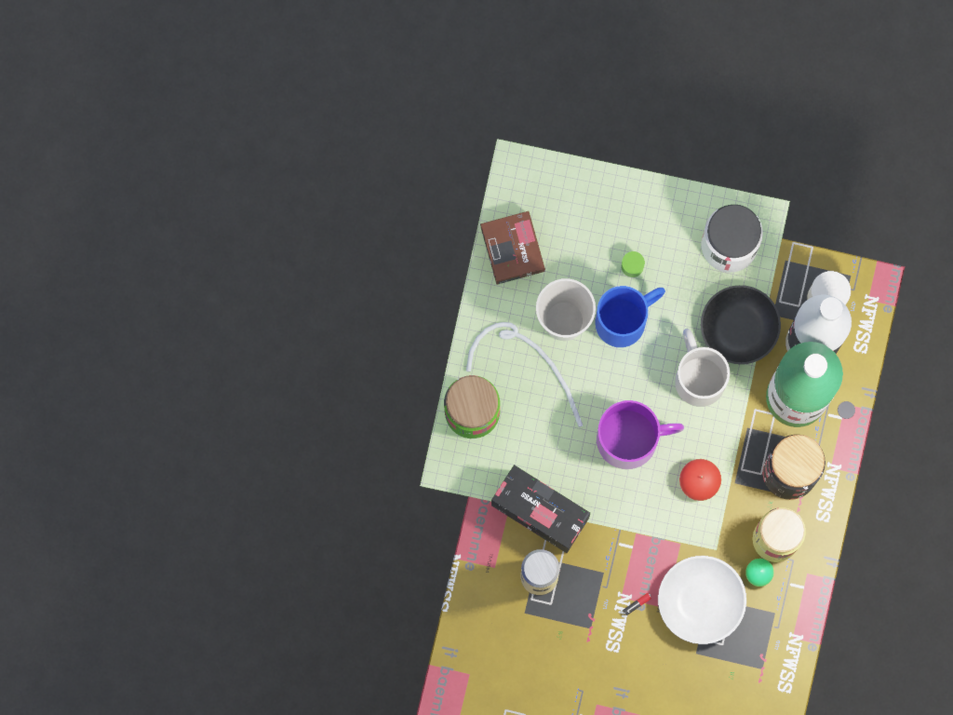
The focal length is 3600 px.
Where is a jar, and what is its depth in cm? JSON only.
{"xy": [794, 466], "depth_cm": 498.3}
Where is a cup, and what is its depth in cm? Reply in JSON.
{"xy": [565, 308], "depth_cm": 516.1}
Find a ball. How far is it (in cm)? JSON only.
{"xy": [759, 572], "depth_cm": 506.8}
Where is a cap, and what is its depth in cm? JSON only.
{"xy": [633, 263], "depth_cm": 514.3}
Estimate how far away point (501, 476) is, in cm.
512.9
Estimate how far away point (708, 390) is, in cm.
514.2
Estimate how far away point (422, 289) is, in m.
5.847
